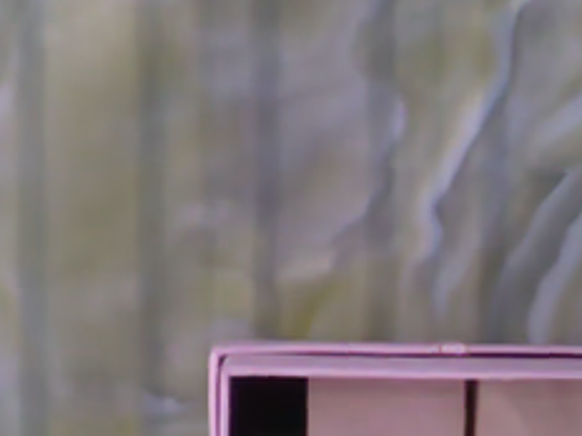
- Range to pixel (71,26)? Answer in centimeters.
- Measured from the camera, pixel (71,26) is 38.5cm away.
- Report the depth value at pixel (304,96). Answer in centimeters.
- The camera sees pixel (304,96) at a depth of 38.7cm.
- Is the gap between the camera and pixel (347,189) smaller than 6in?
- Nope
